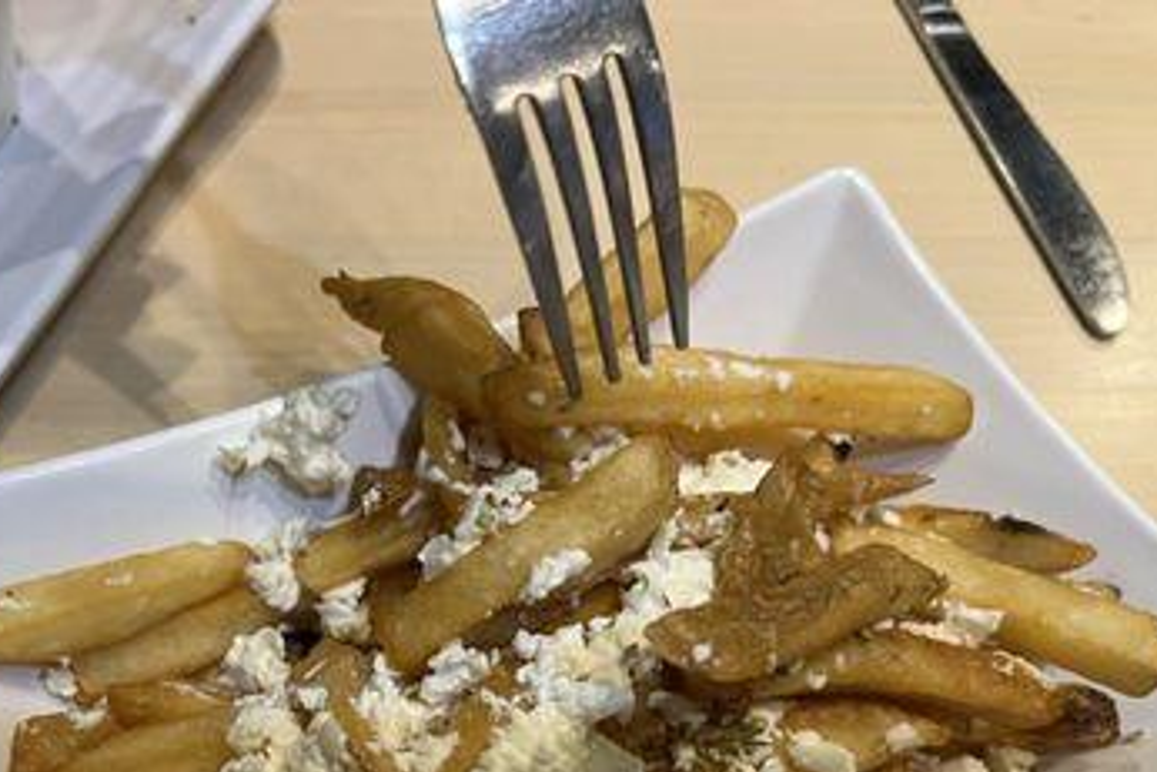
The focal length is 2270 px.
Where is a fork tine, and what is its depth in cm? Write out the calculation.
Pixel: (660, 172)
Edges: (637, 11), (683, 345)
Apparent span = √((683 - 637)² + (345 - 11)²) = 337 px
True span ≈ 4.7 cm
Depth = focal length × true span / apparent span = 2270 × 4.7 / 337 = 31.7 cm
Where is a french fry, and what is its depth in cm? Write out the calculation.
Pixel: (723, 402)
Edges: (486, 406), (968, 402)
Apparent span = √((968 - 486)² + (406 - 402)²) = 482 px
True span ≈ 7.1 cm
Depth = focal length × true span / apparent span = 2270 × 7.1 / 482 = 33.4 cm
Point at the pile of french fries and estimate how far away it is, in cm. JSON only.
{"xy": [700, 703], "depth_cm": 30.6}
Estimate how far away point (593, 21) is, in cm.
31.6
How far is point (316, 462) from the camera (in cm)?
35.4
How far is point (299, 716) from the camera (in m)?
0.31
